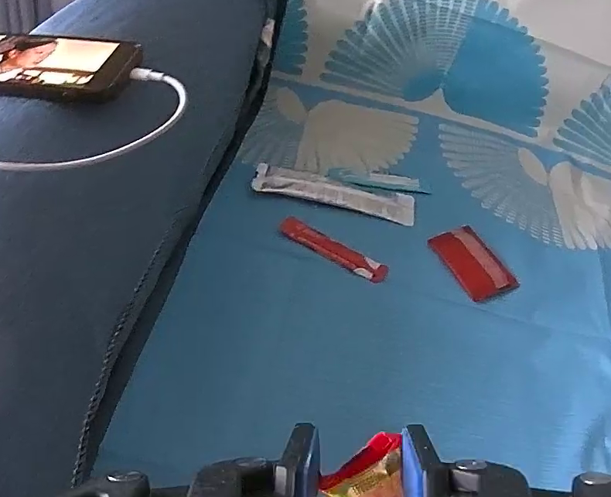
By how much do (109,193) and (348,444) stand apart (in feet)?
0.810

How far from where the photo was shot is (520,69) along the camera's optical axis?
651 millimetres

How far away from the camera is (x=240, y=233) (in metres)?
0.540

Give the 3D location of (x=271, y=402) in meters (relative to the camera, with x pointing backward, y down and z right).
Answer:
(-0.424, 0.115, -0.027)

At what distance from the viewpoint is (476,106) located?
689mm

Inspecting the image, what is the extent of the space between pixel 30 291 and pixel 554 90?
0.626 meters

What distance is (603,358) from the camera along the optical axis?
489mm

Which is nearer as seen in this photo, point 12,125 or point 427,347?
point 12,125

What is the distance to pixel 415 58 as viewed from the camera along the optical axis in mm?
668

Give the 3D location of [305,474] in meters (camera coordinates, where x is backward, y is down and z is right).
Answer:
(-0.104, 0.043, 0.000)

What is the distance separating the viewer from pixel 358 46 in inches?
26.35

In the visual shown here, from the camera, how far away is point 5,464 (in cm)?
26.2

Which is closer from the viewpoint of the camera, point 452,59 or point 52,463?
point 52,463

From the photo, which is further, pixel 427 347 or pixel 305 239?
pixel 305 239

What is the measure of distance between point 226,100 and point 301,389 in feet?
1.001

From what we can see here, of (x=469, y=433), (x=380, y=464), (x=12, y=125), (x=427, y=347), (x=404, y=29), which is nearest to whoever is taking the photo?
(x=380, y=464)

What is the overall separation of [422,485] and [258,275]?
41.2 centimetres

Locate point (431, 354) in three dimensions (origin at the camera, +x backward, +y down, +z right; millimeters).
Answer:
(-473, 90, 107)

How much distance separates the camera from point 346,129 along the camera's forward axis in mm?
672

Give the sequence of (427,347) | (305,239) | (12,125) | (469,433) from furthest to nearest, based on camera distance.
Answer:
1. (305,239)
2. (427,347)
3. (469,433)
4. (12,125)

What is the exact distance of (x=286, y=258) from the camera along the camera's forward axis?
20.66 inches

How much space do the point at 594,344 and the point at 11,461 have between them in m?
0.498

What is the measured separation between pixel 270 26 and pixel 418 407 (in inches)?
17.85
